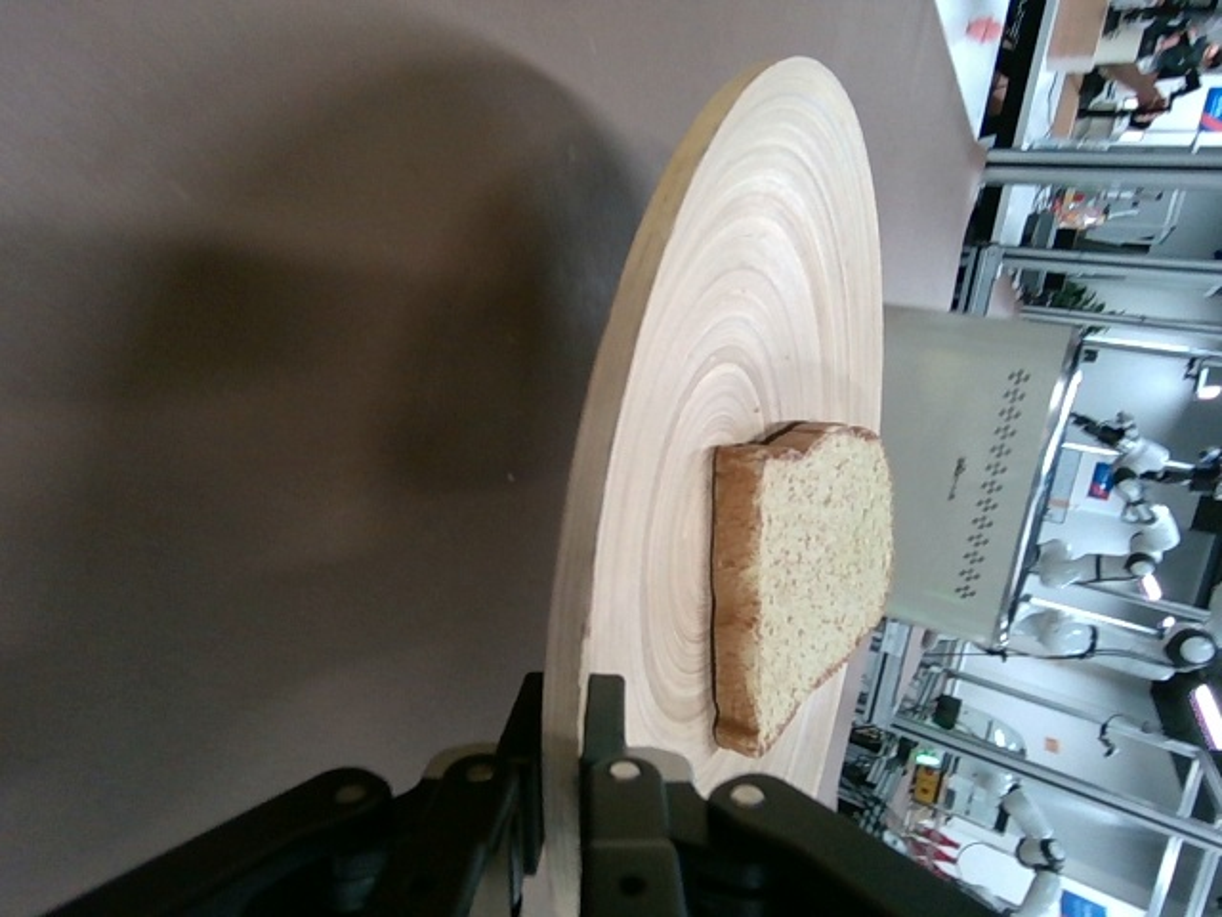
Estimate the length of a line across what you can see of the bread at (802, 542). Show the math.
True size ≈ 10.3 cm
Edges: (802, 425), (802, 700)
Size in pixels = 700 - 425 = 275 px
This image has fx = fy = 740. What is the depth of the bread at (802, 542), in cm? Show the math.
Depth = focal length × true size / size in pixels = 740 × 10.3 / 275 = 27.7 cm
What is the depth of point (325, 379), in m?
0.189
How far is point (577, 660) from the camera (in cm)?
12.6
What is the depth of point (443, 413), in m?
0.229
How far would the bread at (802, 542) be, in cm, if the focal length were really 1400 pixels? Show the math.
Depth = focal length × true size / size in pixels = 1400 × 10.3 / 275 = 52.4 cm
